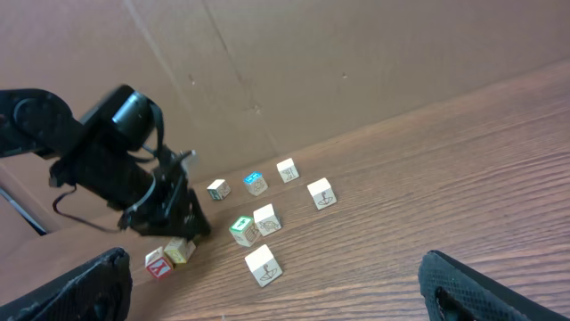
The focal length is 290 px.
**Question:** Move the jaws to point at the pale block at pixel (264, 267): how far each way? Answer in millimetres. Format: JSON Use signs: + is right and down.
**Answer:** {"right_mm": -22, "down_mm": 178}

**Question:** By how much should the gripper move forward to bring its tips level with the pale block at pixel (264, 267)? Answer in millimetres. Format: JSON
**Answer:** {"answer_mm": 178}

